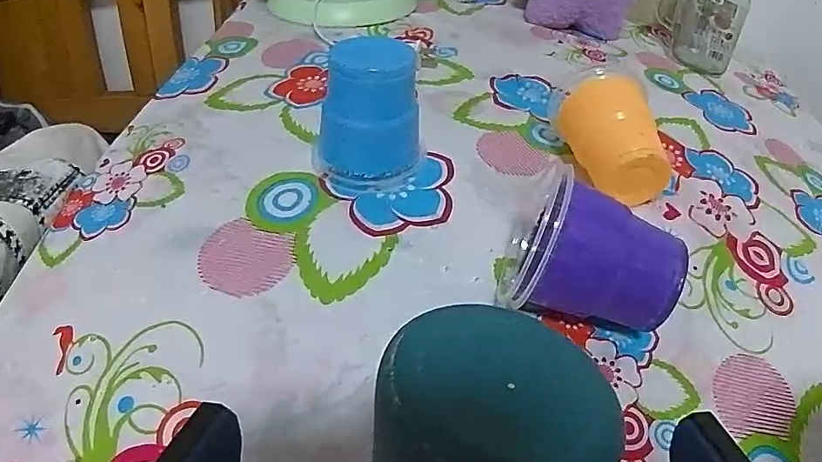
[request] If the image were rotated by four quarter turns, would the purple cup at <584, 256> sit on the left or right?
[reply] right
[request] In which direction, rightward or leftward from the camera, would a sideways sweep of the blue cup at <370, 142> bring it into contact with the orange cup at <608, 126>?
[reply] rightward
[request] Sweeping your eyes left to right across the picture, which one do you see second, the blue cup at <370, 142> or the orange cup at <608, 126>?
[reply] the orange cup
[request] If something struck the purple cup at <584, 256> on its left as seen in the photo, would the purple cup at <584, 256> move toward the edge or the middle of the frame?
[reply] the edge
